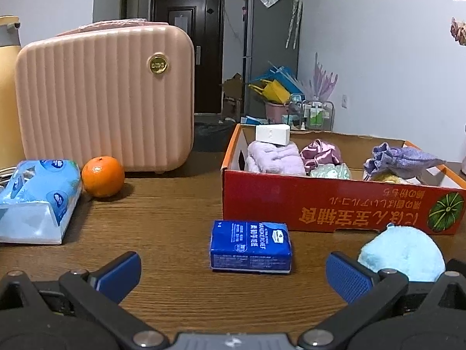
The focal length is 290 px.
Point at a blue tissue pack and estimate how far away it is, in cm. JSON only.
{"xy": [250, 247], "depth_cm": 25.3}
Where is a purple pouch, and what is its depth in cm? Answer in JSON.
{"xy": [401, 158], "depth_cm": 32.0}
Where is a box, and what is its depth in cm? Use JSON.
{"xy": [337, 203], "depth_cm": 30.1}
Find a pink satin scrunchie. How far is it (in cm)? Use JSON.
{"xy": [320, 154], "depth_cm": 41.5}
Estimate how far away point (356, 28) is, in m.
1.502
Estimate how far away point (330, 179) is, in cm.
29.0
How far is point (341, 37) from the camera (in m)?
1.733
